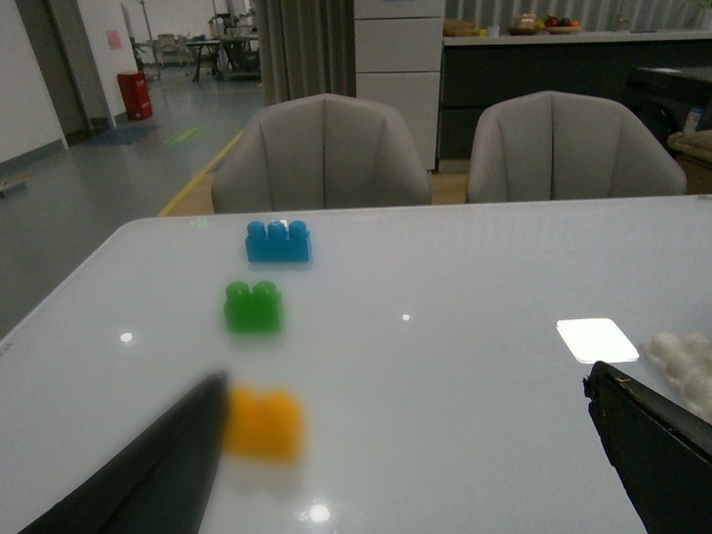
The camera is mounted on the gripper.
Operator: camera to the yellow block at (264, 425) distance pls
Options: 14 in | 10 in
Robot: 14 in
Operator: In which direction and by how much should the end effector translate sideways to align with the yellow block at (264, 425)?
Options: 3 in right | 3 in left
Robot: 3 in left
